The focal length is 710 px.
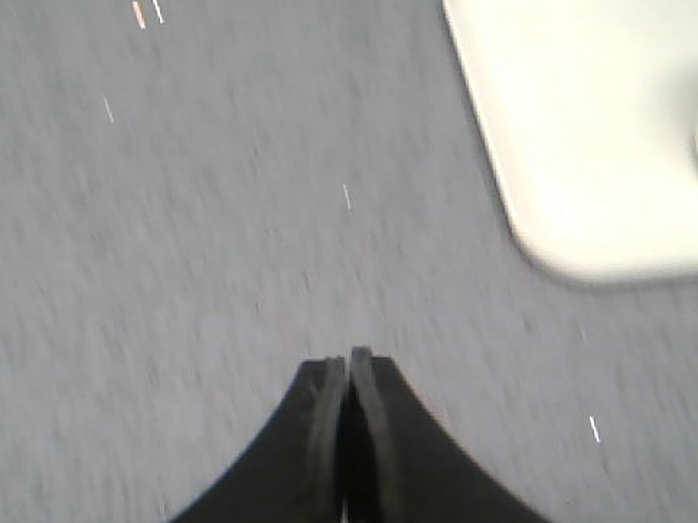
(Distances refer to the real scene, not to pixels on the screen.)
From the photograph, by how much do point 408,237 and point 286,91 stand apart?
0.114 m

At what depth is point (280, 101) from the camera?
37.1 cm

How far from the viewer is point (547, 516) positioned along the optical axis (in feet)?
0.826

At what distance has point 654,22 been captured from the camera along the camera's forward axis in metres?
0.408

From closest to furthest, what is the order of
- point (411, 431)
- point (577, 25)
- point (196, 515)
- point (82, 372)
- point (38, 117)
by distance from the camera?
point (196, 515) < point (411, 431) < point (82, 372) < point (38, 117) < point (577, 25)

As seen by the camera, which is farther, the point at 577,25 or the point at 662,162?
the point at 577,25

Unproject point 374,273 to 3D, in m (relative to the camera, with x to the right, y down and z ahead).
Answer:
(0.011, 0.005, 0.310)

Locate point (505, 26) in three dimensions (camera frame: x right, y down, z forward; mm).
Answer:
(90, -135, 405)

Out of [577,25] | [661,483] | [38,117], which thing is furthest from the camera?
[577,25]

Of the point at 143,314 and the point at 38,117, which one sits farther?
the point at 38,117

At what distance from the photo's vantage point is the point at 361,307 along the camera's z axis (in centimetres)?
30.0

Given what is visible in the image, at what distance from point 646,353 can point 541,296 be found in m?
0.046

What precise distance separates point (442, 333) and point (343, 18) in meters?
0.211

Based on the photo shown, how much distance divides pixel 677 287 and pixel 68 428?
255mm

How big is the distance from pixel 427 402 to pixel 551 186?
0.421 feet

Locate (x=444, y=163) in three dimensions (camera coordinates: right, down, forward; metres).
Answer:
(0.047, -0.048, 0.347)

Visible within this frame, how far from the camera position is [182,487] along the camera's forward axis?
0.256m

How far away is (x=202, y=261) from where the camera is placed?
0.312 meters

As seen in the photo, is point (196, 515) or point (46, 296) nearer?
point (196, 515)

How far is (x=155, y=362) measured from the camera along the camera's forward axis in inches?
11.20

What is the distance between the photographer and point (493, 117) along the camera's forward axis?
365 millimetres

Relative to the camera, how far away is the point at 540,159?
0.349 meters
